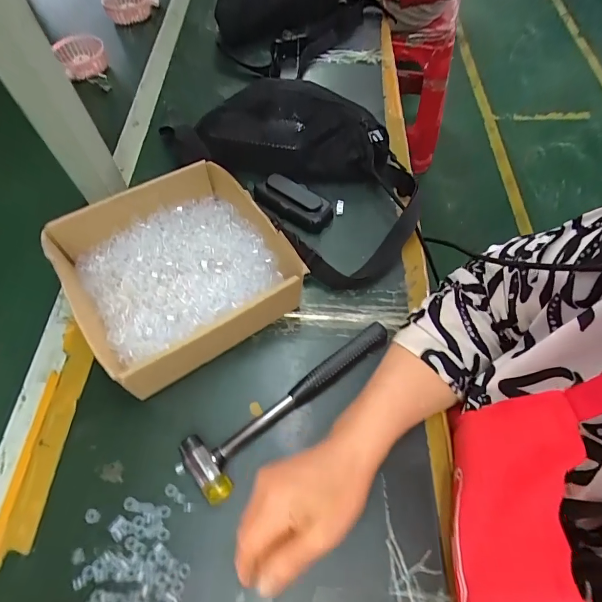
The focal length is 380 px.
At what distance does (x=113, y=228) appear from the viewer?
1.443 feet

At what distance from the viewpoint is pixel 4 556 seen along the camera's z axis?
0.318m

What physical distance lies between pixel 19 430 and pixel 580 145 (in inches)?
75.83

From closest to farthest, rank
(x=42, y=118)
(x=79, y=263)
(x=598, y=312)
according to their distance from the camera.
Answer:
1. (x=598, y=312)
2. (x=42, y=118)
3. (x=79, y=263)

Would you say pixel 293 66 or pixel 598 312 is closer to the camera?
pixel 598 312

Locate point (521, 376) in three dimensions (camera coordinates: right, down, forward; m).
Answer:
(0.172, 0.059, 0.294)

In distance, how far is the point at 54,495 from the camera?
338mm

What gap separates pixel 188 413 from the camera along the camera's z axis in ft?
1.239

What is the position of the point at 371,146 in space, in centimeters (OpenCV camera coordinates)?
(9.4, -20.6, 50.4)

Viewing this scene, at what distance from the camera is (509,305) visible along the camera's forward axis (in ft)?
1.096

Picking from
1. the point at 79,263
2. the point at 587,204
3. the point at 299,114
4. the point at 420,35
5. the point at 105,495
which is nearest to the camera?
the point at 105,495

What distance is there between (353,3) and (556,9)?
1.832m

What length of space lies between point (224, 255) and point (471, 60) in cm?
163.9

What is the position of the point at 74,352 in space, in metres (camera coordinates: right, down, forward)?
(-0.240, 0.055, 0.400)

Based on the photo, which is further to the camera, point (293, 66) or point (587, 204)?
point (587, 204)

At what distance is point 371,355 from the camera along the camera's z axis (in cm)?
41.2

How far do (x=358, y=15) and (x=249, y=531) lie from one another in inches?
32.14

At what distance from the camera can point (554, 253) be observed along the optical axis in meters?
0.305

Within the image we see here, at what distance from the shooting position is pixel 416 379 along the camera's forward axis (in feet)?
1.122

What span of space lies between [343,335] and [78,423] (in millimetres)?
283

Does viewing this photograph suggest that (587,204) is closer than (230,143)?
No

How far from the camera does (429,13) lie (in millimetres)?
1042

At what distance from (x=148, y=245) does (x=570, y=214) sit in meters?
1.567
